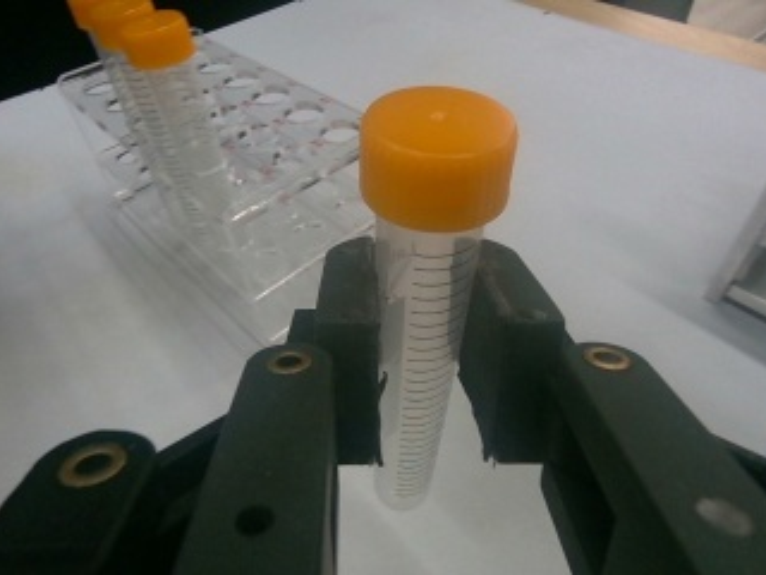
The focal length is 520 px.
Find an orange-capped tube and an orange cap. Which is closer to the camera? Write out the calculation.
Orange-capped tube: pixel (439, 135), depth ≈ 6.0 cm
Orange cap: pixel (156, 39), depth ≈ 15.4 cm
Depths: 6.0 < 15.4
Closer: orange-capped tube
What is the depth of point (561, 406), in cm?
7.2
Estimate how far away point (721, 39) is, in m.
0.440
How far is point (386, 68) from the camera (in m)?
0.398
